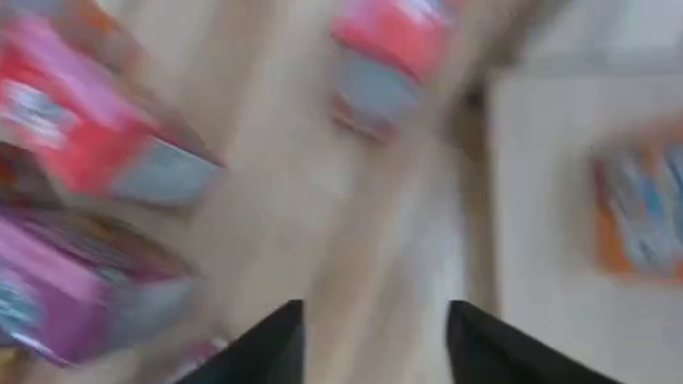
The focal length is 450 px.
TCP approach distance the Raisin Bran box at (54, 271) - 7cm
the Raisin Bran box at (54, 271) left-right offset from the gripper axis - 13cm left
